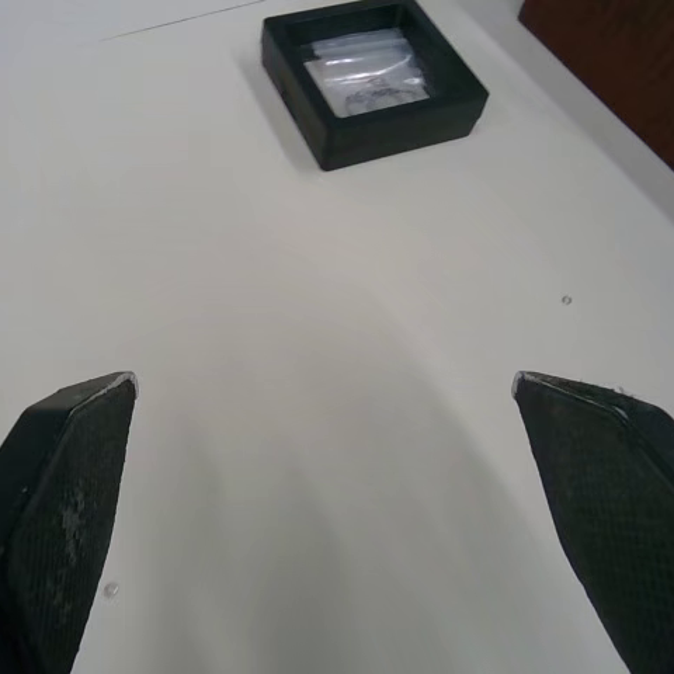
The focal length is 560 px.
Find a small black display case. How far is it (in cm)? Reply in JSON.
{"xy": [351, 125], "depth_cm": 19.6}
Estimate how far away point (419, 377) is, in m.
0.169
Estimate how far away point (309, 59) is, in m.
0.229
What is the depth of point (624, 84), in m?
0.223
